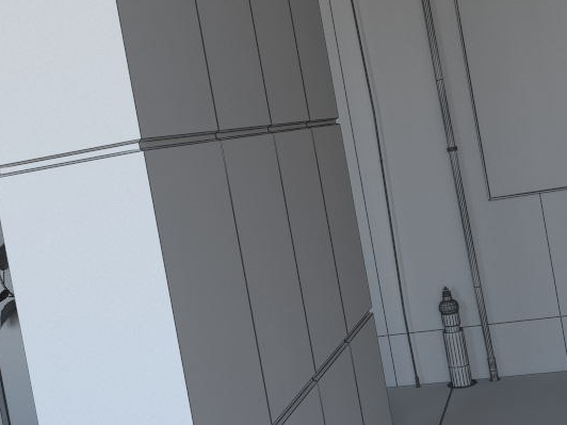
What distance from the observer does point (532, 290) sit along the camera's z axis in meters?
5.44

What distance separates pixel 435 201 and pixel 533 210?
55cm

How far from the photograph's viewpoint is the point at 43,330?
2.19 metres

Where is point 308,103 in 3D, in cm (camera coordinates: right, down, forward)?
(9, -41, 354)

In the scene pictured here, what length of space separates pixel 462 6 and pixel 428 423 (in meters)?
2.30

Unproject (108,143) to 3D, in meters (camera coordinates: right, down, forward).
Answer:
(-0.39, -0.15, 2.09)

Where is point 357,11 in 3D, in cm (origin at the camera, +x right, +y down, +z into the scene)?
(43, -118, 551)

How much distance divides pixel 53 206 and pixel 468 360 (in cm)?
383

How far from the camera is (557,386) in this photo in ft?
17.0

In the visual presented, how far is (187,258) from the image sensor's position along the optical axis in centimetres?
221

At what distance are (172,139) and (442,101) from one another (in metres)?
3.35

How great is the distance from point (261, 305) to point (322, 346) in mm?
608

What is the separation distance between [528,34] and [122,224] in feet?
12.3

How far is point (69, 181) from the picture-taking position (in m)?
2.12

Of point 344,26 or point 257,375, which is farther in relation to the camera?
point 344,26

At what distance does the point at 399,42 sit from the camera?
547 centimetres

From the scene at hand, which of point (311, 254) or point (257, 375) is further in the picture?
point (311, 254)

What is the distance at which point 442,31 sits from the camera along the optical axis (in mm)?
5400

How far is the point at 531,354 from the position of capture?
18.0 ft

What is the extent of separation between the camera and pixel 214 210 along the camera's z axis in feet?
7.98

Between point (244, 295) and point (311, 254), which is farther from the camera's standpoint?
point (311, 254)

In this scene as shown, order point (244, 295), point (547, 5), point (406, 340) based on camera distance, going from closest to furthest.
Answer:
point (244, 295)
point (547, 5)
point (406, 340)

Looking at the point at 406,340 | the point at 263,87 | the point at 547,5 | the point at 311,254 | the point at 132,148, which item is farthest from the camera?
the point at 406,340
